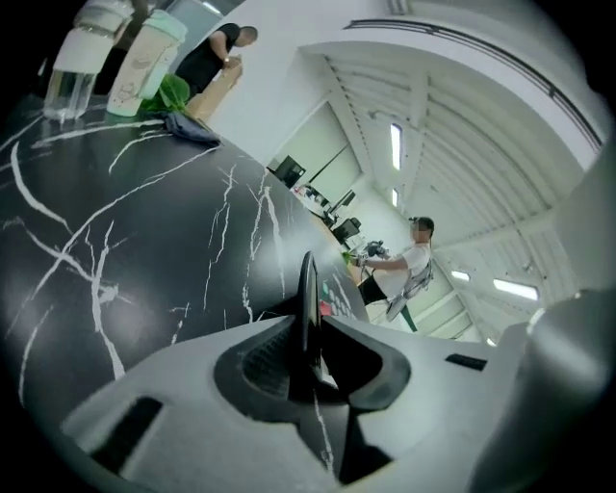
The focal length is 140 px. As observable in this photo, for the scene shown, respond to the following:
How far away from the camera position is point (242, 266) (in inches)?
5.37

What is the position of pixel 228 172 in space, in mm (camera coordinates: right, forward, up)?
(-159, 250, 145)

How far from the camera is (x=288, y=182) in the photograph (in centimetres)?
323.1

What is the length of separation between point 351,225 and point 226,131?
140.81 inches

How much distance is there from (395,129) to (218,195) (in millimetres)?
2705

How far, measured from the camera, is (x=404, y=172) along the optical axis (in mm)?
2902

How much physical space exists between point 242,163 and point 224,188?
0.668 ft

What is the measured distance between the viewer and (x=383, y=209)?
4303mm

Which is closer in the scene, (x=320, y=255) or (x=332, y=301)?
(x=332, y=301)

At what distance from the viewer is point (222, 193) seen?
7.56 inches

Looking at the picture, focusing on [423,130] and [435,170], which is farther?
[435,170]

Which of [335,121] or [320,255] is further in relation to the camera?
[335,121]

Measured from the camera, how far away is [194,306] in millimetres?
79

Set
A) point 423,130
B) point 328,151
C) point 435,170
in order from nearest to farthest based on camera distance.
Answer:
1. point 423,130
2. point 435,170
3. point 328,151

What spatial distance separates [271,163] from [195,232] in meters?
3.71

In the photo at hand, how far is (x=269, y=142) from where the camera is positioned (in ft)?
8.72

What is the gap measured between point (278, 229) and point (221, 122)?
2979 mm

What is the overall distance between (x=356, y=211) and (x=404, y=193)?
5.181 ft

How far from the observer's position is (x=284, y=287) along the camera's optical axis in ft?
0.53

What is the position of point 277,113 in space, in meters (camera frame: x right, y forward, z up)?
(-0.594, 2.168, 2.531)

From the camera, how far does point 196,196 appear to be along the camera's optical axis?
14.6 cm

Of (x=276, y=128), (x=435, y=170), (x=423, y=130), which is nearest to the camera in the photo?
(x=423, y=130)

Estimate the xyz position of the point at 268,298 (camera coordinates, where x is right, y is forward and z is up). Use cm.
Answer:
(-4.0, 13.4, -5.2)
